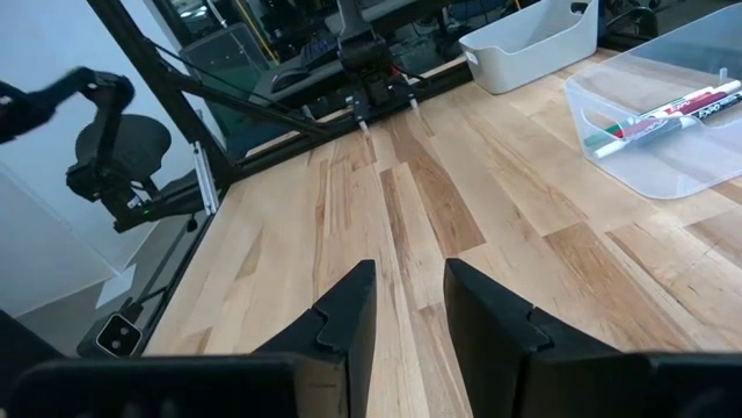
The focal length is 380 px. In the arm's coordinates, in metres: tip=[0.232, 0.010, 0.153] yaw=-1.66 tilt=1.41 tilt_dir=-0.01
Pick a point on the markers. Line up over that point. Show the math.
Markers: pixel (661, 116)
Going straight down, the gripper lands: below the picture
Offset right in the picture ~ 0.235 m
Offset up in the picture ~ 0.292 m
Picture right, in the arm's axes = (cos(yaw), sin(yaw)) = (cos(-1.66), sin(-1.66)) = (-0.089, -0.996)
Picture up, in the arm's axes = (-sin(yaw), cos(yaw)) = (0.996, -0.089)
Move = offset right * picture right + offset up * picture up = 0.235 * (-0.089, -0.996) + 0.292 * (0.996, -0.089) = (0.270, -0.260) m
Goal = tip + move = (0.232, 0.010) + (0.270, -0.260) = (0.502, -0.250) m
Distance to move = sqrt(0.270**2 + (-0.260)**2) = 0.375 m
Already lined up (within 0.02 m)? 0.375 >= 0.02, so no
